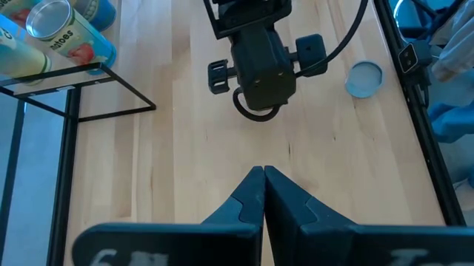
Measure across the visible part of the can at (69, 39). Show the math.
Real span ≈ 6.3 cm
Edge pixels: (60, 54), (84, 18)
Apparent span = √((84 − 60)² + (54 − 18)²) = 43 px
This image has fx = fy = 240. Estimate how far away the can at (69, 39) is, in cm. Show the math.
Depth = focal length × real span ÷ apparent span = 240 × 6.3 ÷ 43 = 35.2 cm
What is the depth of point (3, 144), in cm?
163.9
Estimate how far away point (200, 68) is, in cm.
55.2
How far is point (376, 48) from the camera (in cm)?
49.5
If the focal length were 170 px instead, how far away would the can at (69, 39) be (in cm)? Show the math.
Depth = focal length × real span ÷ apparent span = 170 × 6.3 ÷ 43 = 24.9 cm
